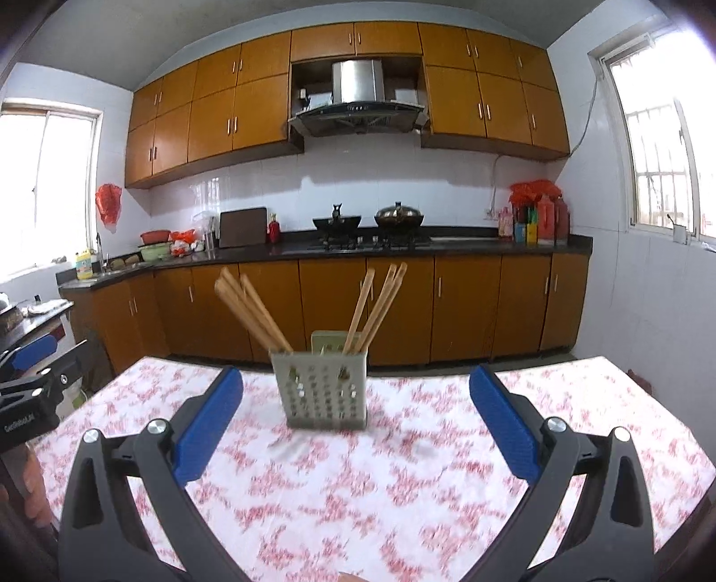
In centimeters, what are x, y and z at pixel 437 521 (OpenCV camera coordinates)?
(9.3, 26.2, 22.2)

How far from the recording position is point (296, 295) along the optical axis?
1592 millimetres

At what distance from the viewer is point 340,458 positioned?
0.337 metres

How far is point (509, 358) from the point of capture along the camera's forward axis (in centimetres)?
167.8

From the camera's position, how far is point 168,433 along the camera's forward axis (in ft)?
0.199

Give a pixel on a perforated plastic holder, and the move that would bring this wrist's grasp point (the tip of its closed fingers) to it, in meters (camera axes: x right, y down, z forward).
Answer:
(325, 390), offset (-0.046, 0.103, 0.244)

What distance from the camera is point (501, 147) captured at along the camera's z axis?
5.312ft

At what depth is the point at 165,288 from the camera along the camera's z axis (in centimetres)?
163.8

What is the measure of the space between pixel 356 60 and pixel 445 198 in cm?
123.9

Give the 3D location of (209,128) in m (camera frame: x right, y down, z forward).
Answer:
(-1.074, -1.188, 1.527)

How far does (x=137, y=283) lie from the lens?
144.1 cm

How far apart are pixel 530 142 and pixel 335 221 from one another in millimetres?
1486

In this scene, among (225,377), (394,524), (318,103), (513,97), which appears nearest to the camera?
(225,377)

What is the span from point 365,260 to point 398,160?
3.065 feet

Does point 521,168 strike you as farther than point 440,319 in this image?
Yes

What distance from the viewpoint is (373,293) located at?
61.48 inches

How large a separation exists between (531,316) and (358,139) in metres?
1.775

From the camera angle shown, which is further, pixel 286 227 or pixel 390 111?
pixel 286 227
